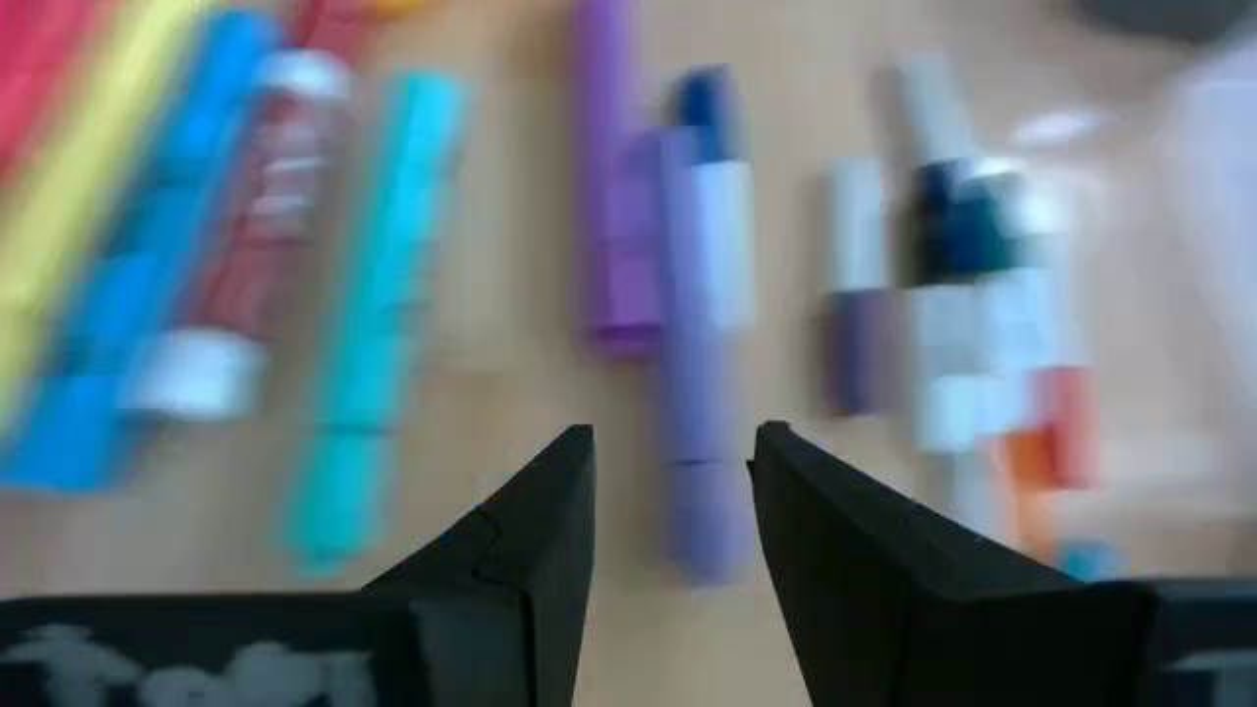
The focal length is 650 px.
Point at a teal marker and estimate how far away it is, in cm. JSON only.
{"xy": [360, 393], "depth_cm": 14.1}
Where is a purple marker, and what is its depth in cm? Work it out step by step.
Pixel: (621, 258)
Edge pixels: (578, 179), (640, 175)
Apparent size = √((640 - 578)² + (179 - 175)²) = 62 px
Actual size ≈ 1.7 cm
Distance = focal length × actual size / apparent size = 650 × 1.7 / 62 = 17.8 cm
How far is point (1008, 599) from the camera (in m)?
0.05
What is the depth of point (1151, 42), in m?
0.29
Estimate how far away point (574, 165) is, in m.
0.18
